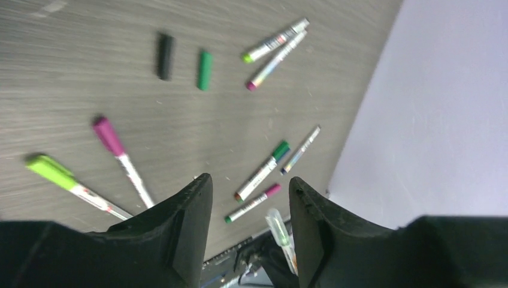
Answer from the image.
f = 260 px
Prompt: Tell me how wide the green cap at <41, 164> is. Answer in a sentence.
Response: For the green cap at <41, 164>, the width is 1.6 centimeters.

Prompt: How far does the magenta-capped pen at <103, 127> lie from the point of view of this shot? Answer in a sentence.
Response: The distance between the lens and the magenta-capped pen at <103, 127> is 23.2 centimeters.

